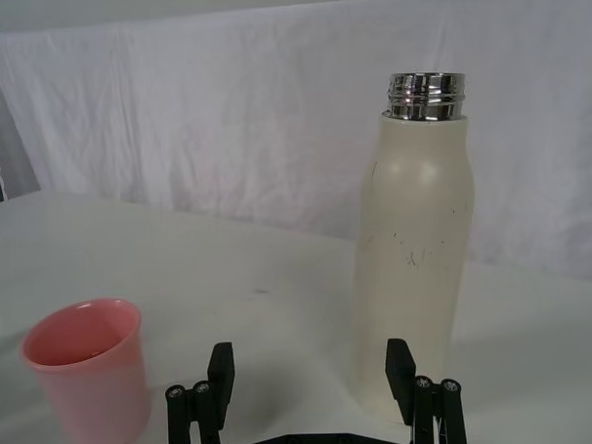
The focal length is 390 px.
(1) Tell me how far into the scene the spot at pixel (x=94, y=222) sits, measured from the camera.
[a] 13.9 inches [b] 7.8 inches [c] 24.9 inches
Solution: c
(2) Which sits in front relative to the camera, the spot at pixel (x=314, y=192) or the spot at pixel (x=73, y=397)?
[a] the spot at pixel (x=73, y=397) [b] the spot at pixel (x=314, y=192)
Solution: a
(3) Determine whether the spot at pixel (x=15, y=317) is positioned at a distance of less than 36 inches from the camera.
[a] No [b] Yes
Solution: b
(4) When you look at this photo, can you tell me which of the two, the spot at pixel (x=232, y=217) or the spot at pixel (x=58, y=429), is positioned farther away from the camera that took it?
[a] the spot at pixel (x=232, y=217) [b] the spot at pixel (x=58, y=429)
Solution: a
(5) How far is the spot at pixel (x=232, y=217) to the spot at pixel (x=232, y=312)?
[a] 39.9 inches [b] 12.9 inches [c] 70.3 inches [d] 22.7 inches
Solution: b
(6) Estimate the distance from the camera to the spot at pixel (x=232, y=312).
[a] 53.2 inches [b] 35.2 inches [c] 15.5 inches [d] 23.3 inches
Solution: c
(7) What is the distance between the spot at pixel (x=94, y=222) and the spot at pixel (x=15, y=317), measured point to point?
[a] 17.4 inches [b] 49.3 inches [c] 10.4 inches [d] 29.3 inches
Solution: c
